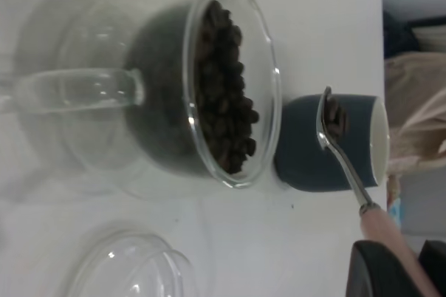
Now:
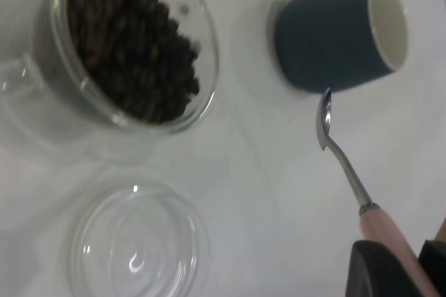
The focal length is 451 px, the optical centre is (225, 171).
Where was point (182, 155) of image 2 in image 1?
[186, 215]
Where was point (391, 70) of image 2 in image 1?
[377, 183]
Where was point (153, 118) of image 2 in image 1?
[224, 166]
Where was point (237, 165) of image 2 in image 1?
[226, 239]
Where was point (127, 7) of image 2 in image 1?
[214, 59]
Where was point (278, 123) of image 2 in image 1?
[264, 207]
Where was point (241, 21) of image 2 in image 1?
hidden
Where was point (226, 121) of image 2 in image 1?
[225, 193]
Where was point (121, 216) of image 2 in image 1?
[122, 264]
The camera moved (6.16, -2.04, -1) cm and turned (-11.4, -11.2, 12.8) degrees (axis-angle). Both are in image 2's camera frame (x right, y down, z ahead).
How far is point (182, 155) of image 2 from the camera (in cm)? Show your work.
Match in image 1: (186, 215)
Lens distortion: small
Corrected for the turn = (186, 215) rotated by (11.4, 11.2, -12.8) degrees = (275, 123)
Shift in x = 275 - 182 = 93 px
Pixels from centre = 275 - 225 = 50 px
Depth = (focal length * move right - pixels from centre * move ahead) / shift = (451 * 6.16 - 50 * (-1)) / 93 = (2778.16 - (-50)) / 93 = 2828.16 / 93 = 30.4 cm
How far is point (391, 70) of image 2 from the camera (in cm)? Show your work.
Match in image 1: (377, 183)
Lens distortion: small
Corrected for the turn = (377, 183) rotated by (11.4, 11.2, -12.8) degrees = (476, 41)
Shift in x = 476 - 391 = 85 px
Pixels from centre = 476 - 225 = 251 px
Depth = (focal length * move right - pixels from centre * move ahead) / shift = (451 * 6.16 - 251 * (-1)) / 85 = (2778.16 - (-251)) / 85 = 3029.16 / 85 = 35.6 cm
